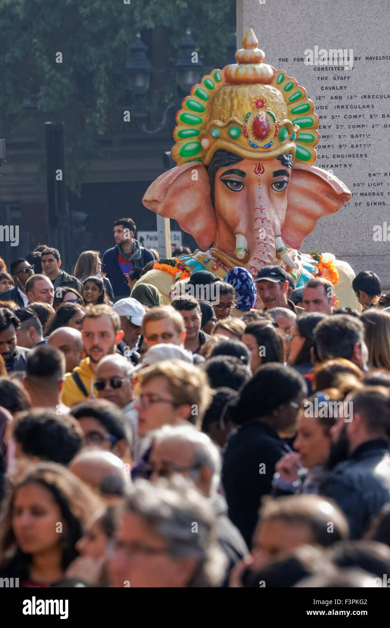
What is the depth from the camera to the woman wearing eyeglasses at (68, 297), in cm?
1586.7
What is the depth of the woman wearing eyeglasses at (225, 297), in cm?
1492.2
